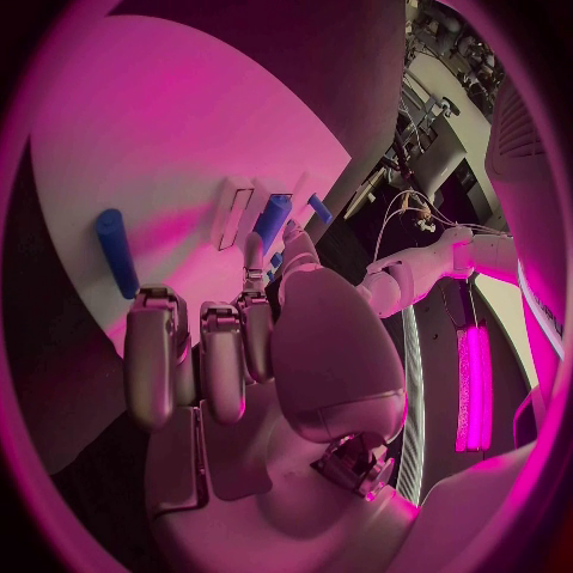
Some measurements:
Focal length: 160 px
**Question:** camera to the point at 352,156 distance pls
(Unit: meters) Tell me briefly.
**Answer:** The point at 352,156 lies at roughly 0.272 m from the camera.

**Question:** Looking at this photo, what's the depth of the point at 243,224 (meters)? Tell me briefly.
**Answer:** The estimated depth of the point at 243,224 from the camera is 0.145 m.

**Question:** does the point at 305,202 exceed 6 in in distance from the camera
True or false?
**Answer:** true

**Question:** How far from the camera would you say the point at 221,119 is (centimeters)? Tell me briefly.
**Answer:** The range from the camera to the point at 221,119 is 6.7 cm.

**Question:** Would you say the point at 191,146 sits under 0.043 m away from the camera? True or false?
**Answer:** false

